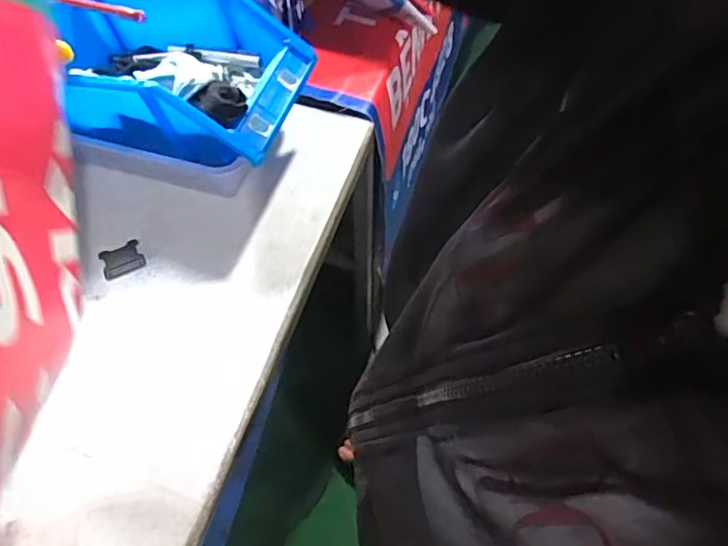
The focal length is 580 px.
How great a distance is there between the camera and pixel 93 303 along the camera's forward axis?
0.708 meters

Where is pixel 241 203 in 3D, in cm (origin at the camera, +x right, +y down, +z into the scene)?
(-16.8, -9.5, 79.1)

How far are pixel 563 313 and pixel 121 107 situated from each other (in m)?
0.650

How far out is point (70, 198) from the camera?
1.739 feet

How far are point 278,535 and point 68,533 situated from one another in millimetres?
800

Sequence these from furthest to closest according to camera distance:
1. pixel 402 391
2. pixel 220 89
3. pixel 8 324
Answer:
1. pixel 220 89
2. pixel 8 324
3. pixel 402 391

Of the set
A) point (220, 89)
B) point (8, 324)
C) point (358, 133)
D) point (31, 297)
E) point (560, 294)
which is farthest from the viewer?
point (358, 133)

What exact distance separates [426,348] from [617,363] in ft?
0.319

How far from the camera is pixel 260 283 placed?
28.14 inches

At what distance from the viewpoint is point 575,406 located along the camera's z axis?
0.193 m

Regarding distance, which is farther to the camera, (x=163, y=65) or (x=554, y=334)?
(x=163, y=65)

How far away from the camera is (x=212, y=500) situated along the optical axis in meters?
0.580

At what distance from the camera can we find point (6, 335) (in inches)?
15.24

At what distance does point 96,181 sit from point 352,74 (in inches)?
16.46

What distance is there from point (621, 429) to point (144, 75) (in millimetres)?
785

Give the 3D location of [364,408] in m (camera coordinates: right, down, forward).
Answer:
(0.000, 0.076, 0.324)

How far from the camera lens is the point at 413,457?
0.282 meters

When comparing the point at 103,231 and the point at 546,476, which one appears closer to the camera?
the point at 546,476

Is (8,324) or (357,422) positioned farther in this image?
(8,324)

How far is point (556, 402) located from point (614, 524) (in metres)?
0.040

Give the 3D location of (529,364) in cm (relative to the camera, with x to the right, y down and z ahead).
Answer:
(5.8, 3.2, 20.4)

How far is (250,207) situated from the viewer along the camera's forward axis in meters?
0.790

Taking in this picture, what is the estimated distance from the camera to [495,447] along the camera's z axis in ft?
0.721
